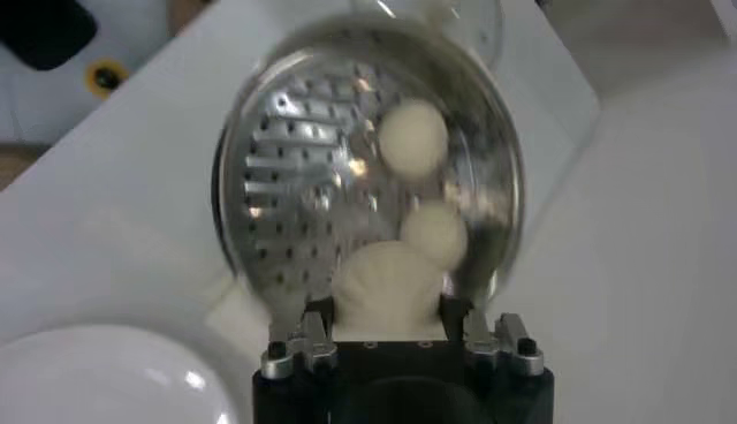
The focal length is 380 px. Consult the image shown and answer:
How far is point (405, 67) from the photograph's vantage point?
38.5 centimetres

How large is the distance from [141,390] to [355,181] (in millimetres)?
339

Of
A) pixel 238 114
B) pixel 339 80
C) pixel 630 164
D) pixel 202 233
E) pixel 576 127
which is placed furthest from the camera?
pixel 576 127

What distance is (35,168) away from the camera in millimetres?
395

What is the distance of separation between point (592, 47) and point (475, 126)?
0.84 m

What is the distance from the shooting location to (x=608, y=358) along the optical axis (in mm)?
457

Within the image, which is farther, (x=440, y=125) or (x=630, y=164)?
(x=630, y=164)

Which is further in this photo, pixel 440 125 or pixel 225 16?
pixel 225 16

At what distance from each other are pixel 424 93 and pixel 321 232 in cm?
18.3

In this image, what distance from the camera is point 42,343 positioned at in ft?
1.26

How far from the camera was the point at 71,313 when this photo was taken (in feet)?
1.33

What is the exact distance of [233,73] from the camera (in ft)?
1.58

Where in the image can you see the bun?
(389,288)

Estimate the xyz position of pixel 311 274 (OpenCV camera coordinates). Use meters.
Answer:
(-0.058, 0.054, 0.369)

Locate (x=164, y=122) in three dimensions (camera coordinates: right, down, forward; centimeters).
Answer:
(-24.6, -11.4, 44.8)

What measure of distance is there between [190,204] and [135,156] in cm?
8.0

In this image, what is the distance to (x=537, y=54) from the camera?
71.2 cm

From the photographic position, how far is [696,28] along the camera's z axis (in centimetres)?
75.9
